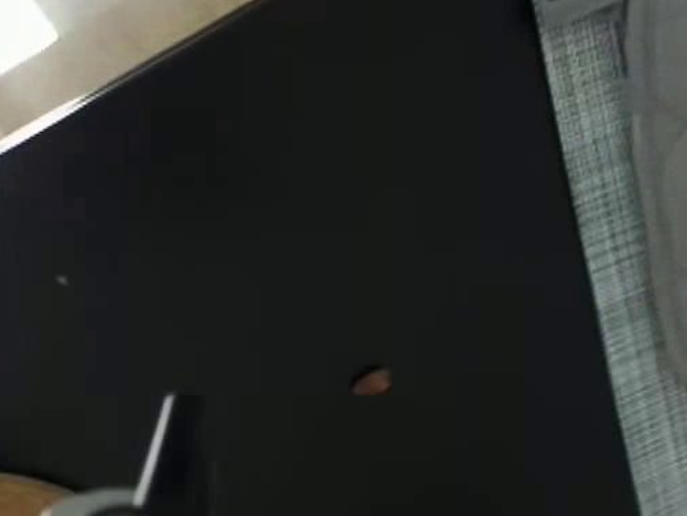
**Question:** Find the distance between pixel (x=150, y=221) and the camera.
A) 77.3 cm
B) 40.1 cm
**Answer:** B)

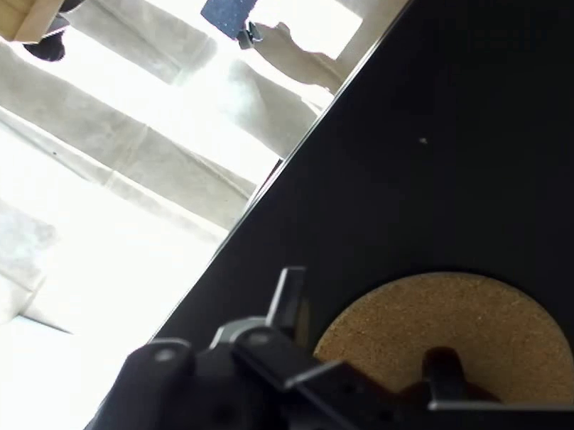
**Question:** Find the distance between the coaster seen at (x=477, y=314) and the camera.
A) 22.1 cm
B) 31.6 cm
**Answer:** B)

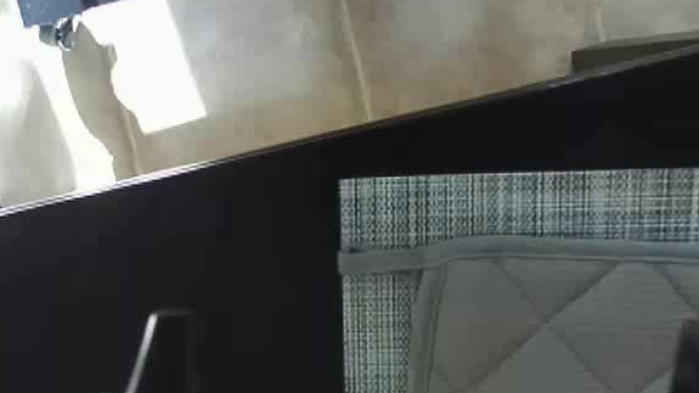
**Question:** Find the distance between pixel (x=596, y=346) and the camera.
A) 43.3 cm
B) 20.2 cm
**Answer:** A)

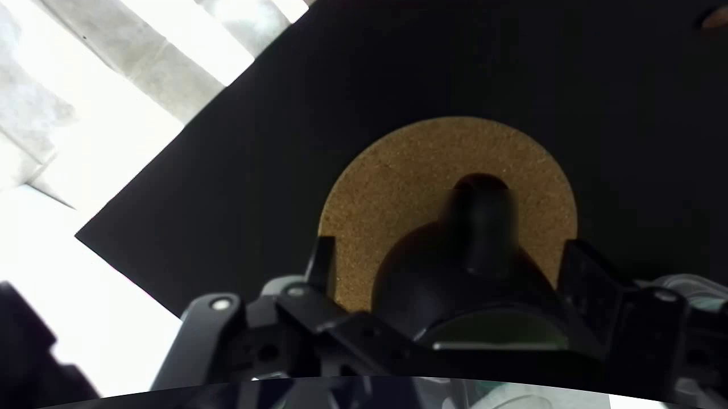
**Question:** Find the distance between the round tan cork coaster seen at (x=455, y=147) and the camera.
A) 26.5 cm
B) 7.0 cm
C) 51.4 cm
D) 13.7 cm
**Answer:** A)

